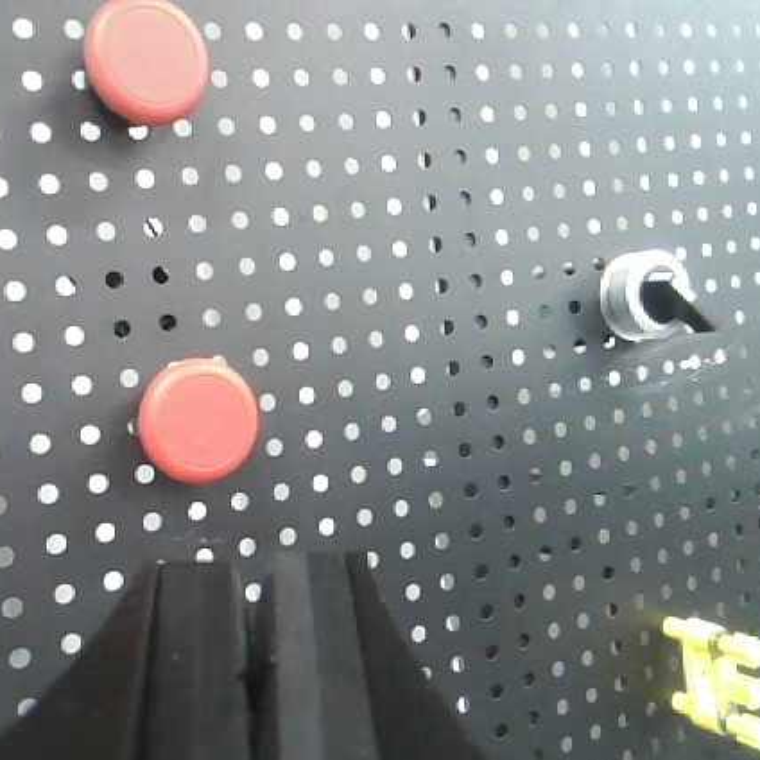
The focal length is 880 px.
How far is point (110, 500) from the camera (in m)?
0.282
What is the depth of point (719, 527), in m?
0.402
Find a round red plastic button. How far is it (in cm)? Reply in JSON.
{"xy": [201, 411], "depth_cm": 27.4}
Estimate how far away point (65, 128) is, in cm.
27.7
